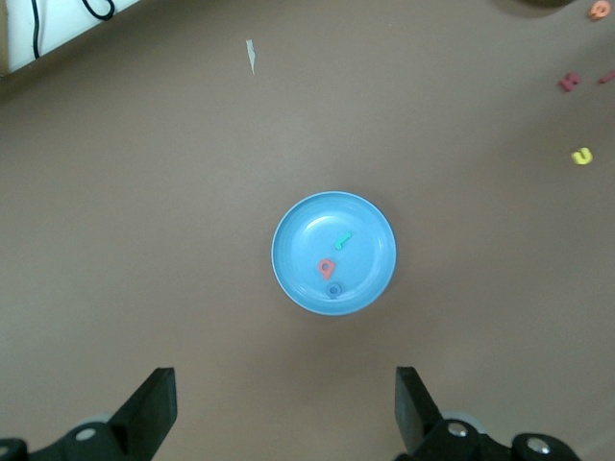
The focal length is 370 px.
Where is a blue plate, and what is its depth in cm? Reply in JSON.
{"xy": [333, 254], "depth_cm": 60.7}
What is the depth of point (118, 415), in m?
0.116
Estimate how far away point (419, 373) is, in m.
0.625
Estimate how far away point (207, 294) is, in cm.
61.7
